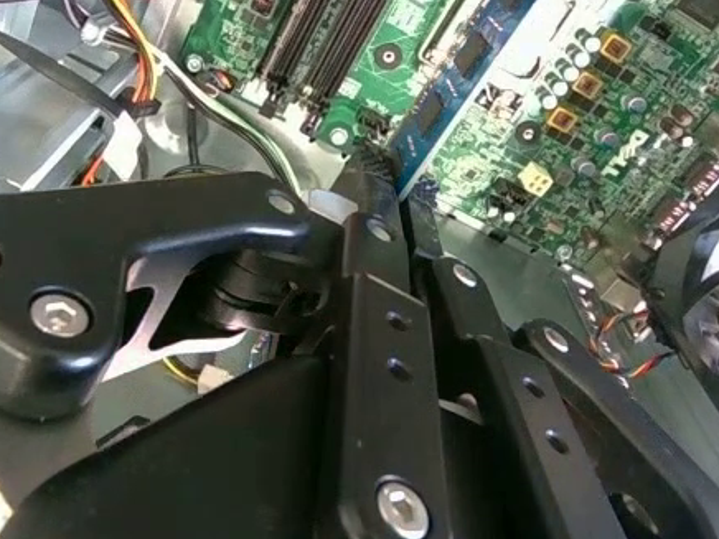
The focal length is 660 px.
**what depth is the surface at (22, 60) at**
20.3 centimetres

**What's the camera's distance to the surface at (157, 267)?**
9.1 centimetres

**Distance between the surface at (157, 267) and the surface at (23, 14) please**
18.4 centimetres

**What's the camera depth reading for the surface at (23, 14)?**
22.3 centimetres

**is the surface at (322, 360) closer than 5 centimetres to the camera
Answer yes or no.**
No

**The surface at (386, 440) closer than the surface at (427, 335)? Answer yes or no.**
Yes

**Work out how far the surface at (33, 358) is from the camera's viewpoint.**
6.5 centimetres

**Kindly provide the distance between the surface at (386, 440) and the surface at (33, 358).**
3.8 centimetres

